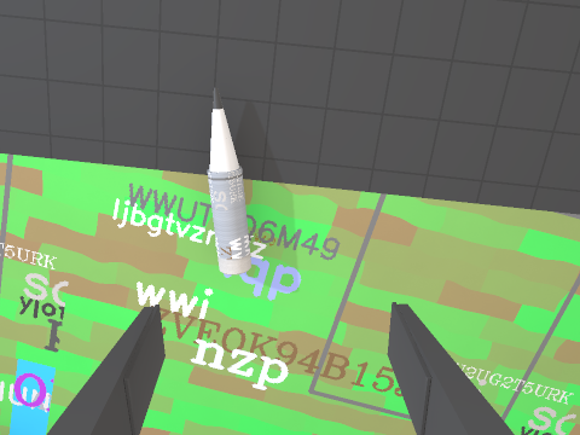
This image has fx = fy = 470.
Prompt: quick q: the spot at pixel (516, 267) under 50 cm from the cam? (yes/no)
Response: yes

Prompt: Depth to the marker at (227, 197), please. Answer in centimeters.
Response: 23.5 cm

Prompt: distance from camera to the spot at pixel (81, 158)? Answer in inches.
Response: 9.7 in

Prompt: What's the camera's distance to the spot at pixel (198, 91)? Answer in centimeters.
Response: 23.5 cm

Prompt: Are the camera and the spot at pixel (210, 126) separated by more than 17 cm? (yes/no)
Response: yes

